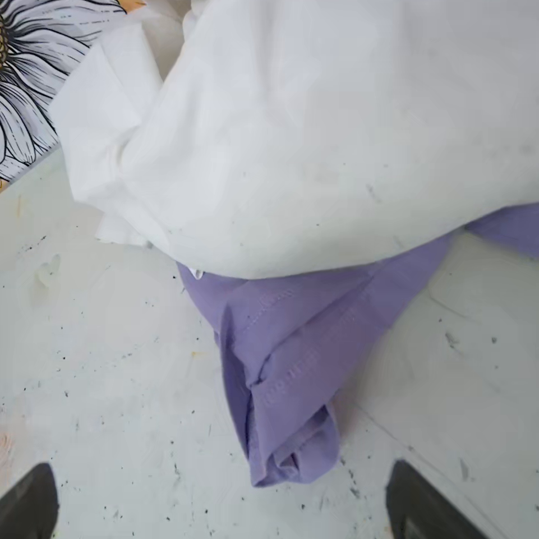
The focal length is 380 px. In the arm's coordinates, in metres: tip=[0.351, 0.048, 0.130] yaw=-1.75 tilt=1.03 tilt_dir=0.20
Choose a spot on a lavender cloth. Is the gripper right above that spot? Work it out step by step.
Lavender cloth: pixel (300, 326)
Where the gripper would land: (343, 473)
Error right in the image ~ 0.000 m
Error up in the image ~ 0.058 m
Image right, in the arm's axes = (cos(yaw), sin(yaw)) = (cos(-1.75), sin(-1.75)) = (-0.178, -0.984)
Image up, in the arm's axes = (-sin(yaw), cos(yaw)) = (0.984, -0.178)
Move = error right * image right + error up * image up = 0.000 * (-0.178, -0.984) + 0.058 * (0.984, -0.178) = (0.057, -0.010) m
Target = tip + move = (0.351, 0.048) + (0.057, -0.010) = (0.408, 0.038) m
Length of the move = sqrt(0.057**2 + (-0.010)**2) = 0.058 m
Lined up (within 0.02 m)? 0.058 >= 0.02, so no
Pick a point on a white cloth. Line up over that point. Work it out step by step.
White cloth: pixel (416, 72)
Where the gripper would land: (343, 473)
Error right in the image ~ 0.070 m
Error up in the image ~ 0.132 m
Image right, in the arm's axes = (cos(yaw), sin(yaw)) = (cos(-1.75), sin(-1.75)) = (-0.178, -0.984)
Image up, in the arm's axes = (-sin(yaw), cos(yaw)) = (0.984, -0.178)
Move = error right * image right + error up * image up = 0.070 * (-0.178, -0.984) + 0.132 * (0.984, -0.178) = (0.117, -0.092) m
Target = tip + move = (0.351, 0.048) + (0.117, -0.092) = (0.468, -0.044) m
Length of the move = sqrt(0.117**2 + (-0.092)**2) = 0.149 m
Lined up before the move (within 0.02 m)? 0.149 >= 0.02, so no
